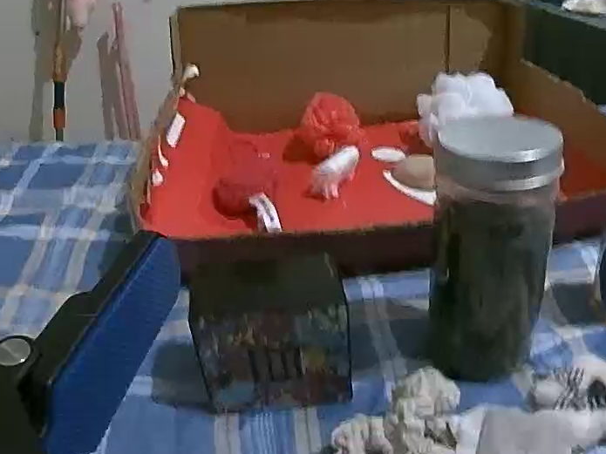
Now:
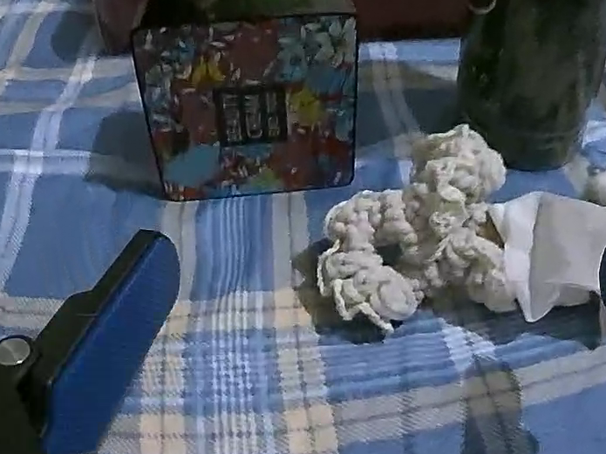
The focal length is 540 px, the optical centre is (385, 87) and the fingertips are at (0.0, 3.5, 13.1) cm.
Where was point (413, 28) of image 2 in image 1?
[398, 260]
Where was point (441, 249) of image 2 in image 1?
out of view
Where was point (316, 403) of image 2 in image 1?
out of view
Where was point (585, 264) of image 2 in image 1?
out of view
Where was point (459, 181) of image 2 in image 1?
[420, 414]
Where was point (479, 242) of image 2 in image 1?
[436, 449]
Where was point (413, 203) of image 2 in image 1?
[389, 427]
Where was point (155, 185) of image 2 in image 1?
[207, 404]
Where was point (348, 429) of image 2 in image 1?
out of view
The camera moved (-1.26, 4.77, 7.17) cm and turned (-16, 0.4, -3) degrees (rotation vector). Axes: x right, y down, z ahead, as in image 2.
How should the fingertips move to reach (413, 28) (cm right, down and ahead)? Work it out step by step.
Same point in image 1: (398, 260)
Lens distortion: too large to triangulate
Estimated depth ≈ 28.1 cm
Right of the camera = (x − centre x) × depth / focal length = (413 − 385) × 28.1 / 540 = 1.5 cm
Down from the camera = (y − centre y) × depth / focal length = (28 − 87) × 28.1 / 540 = -3.1 cm
From the fingertips = (right, down, depth) − fingertips = (1.5, -3.1, 28.1) − (0.0, 3.5, 13.1) = (1.5, -6.6, 15.0) cm
Between the fingers? no
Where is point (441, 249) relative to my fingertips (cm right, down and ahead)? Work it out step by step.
Same point in image 1: out of view, so can't triangulate
Estimated depth ≈ 13.9 cm
Right of the camera = (x − centre x) × depth / focal length = (441 − 385) × 13.9 / 540 = 1.4 cm
Down from the camera = (y − centre y) × depth / focal length = (249 − 87) × 13.9 / 540 = 4.2 cm
From the fingertips = (right, down, depth) − fingertips = (1.4, 4.2, 13.9) − (0.0, 3.5, 13.1) = (1.4, 0.7, 0.8) cm
Between the fingers? maybe
